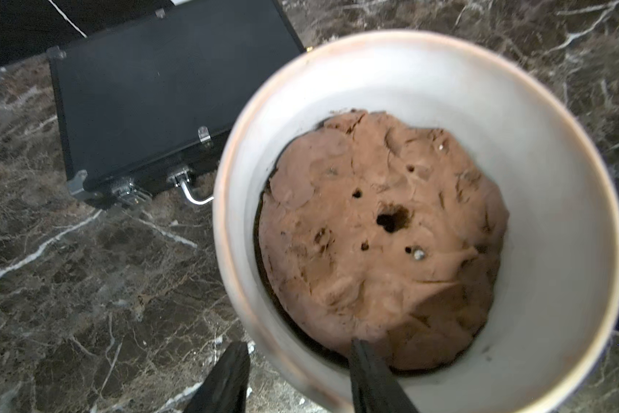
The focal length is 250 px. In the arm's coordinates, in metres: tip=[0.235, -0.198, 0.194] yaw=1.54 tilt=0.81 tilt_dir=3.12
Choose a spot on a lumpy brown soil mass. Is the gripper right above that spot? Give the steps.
Lumpy brown soil mass: pixel (378, 246)
Going straight down, the gripper lands at: (299, 333)
Gap right in the image ~ 0.054 m
Gap up in the image ~ 0.052 m
Image right, in the arm's axes = (cos(yaw), sin(yaw)) = (cos(1.54), sin(1.54)) = (0.031, 1.000)
Image up, in the arm's axes = (-sin(yaw), cos(yaw)) = (-1.000, 0.031)
Move = gap right * image right + gap up * image up = 0.054 * (0.031, 1.000) + 0.052 * (-1.000, 0.031) = (-0.050, 0.056) m
Goal = tip + move = (0.235, -0.198) + (-0.050, 0.056) = (0.185, -0.142) m
Distance to move = sqrt((-0.050)**2 + 0.056**2) = 0.075 m
Lined up (within 0.02 m)? 0.075 >= 0.02, so no
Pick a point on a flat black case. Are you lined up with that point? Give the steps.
Flat black case: pixel (151, 94)
Going straight down, the gripper lands at: (299, 333)
Gap right in the image ~ -0.171 m
Gap up in the image ~ 0.233 m
Image right, in the arm's axes = (cos(yaw), sin(yaw)) = (cos(1.54), sin(1.54)) = (0.031, 1.000)
Image up, in the arm's axes = (-sin(yaw), cos(yaw)) = (-1.000, 0.031)
Move = gap right * image right + gap up * image up = -0.171 * (0.031, 1.000) + 0.233 * (-1.000, 0.031) = (-0.238, -0.164) m
Goal = tip + move = (0.235, -0.198) + (-0.238, -0.164) = (-0.003, -0.362) m
Distance to move = sqrt((-0.238)**2 + (-0.164)**2) = 0.289 m
Lined up (within 0.02 m)? 0.289 >= 0.02, so no
